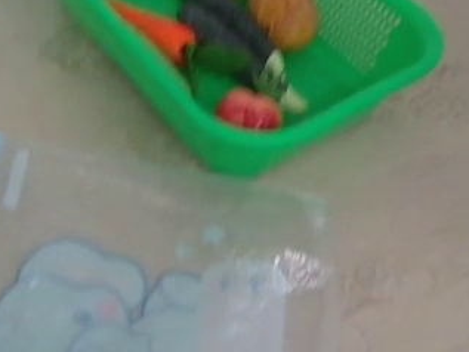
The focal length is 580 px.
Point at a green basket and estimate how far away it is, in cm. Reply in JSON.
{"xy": [261, 150], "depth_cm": 40.4}
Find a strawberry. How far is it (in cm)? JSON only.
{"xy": [249, 108], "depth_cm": 47.7}
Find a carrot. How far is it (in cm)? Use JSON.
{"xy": [154, 27], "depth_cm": 54.3}
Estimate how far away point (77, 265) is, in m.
0.429
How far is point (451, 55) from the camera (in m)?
0.651
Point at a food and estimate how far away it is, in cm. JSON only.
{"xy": [283, 9], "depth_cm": 56.4}
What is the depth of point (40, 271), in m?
0.421
